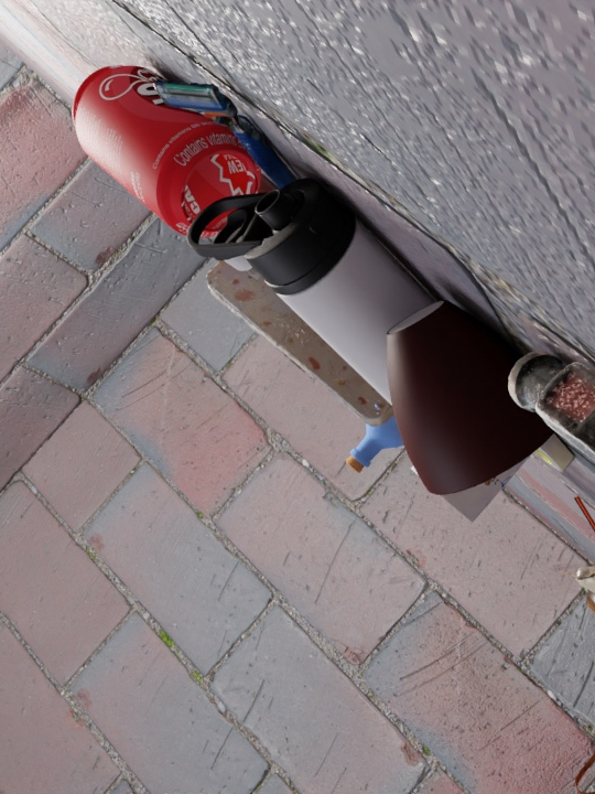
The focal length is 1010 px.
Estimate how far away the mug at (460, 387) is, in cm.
57.4
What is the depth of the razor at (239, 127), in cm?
58.6
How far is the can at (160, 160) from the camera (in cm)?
67.0
